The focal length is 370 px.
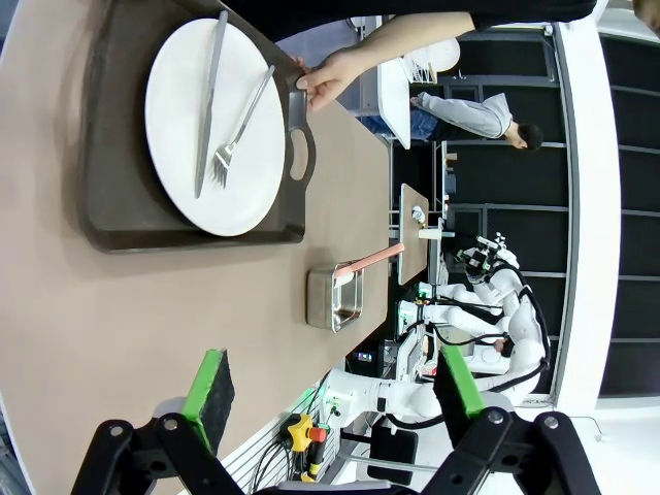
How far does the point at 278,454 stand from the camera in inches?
34.44

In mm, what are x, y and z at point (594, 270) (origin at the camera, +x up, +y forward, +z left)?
(-210, 3774, -3264)

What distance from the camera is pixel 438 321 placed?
215.3 centimetres

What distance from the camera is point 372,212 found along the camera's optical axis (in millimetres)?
1065

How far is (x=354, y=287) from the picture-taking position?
2.646ft

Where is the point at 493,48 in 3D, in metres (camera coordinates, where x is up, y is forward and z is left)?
(2.672, 4.047, -2.156)

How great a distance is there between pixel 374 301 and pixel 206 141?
2.716 feet

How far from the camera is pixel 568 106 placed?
3.704 meters

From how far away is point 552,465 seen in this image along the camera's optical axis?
3.07 inches

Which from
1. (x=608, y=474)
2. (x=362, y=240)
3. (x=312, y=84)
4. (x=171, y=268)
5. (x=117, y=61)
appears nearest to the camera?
(x=117, y=61)

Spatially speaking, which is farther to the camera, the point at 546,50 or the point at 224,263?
the point at 546,50

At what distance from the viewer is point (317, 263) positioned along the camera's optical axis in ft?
2.310

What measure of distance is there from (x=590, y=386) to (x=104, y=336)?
17.862 feet

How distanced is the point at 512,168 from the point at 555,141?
700 millimetres

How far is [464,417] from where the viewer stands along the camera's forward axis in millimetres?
105

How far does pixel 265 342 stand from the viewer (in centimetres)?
54.1

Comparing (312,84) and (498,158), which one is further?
(498,158)

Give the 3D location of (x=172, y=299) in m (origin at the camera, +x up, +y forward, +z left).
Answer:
(-0.048, 0.365, 0.162)

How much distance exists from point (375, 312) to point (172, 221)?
860 millimetres

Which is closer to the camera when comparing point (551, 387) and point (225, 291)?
point (225, 291)

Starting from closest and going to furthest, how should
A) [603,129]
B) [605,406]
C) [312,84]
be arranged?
[312,84] < [603,129] < [605,406]

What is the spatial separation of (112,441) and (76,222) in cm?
23.6

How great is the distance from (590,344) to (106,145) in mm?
5212
